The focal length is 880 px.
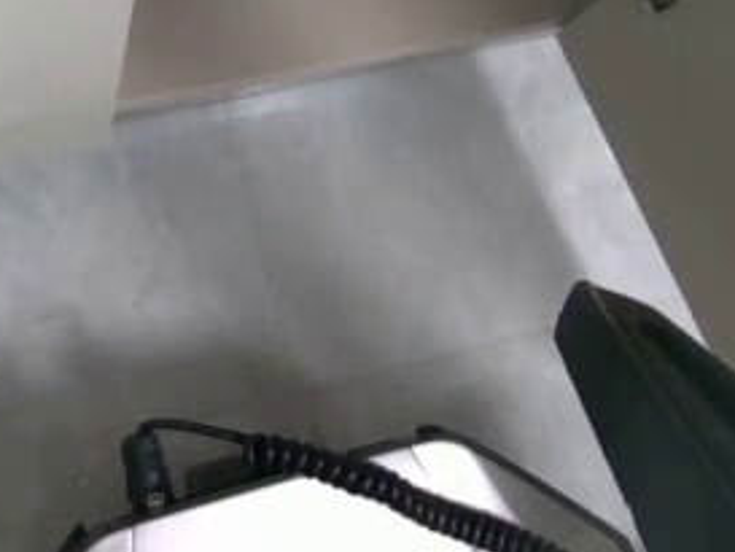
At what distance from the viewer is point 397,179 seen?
815mm

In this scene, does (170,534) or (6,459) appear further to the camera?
(6,459)

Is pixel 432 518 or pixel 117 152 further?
pixel 117 152

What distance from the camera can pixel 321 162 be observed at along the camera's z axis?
79.3 centimetres

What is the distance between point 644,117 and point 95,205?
0.42m

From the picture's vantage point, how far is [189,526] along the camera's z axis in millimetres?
468

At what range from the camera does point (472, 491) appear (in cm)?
53.2

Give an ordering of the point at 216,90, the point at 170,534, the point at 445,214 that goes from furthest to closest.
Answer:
the point at 445,214 > the point at 216,90 > the point at 170,534

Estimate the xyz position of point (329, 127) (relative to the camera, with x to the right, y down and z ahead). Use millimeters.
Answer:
(-37, -130, 800)

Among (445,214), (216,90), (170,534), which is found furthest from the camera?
(445,214)

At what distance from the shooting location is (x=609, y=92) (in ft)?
2.34

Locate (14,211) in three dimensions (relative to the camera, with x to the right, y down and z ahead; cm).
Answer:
(-28.9, -5.6, 68.9)

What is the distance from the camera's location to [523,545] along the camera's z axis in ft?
1.73

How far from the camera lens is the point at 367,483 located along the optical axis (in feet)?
1.64

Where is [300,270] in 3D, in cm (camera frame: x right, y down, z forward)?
(-6.0, -0.4, 77.2)

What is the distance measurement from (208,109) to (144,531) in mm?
415

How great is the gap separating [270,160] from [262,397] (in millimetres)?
206

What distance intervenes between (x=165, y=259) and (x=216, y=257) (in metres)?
0.04

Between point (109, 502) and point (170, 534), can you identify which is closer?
point (170, 534)

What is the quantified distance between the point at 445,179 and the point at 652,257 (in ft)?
0.69

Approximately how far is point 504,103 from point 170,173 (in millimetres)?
316

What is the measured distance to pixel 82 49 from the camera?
0.47 m

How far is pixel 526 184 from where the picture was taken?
0.86m
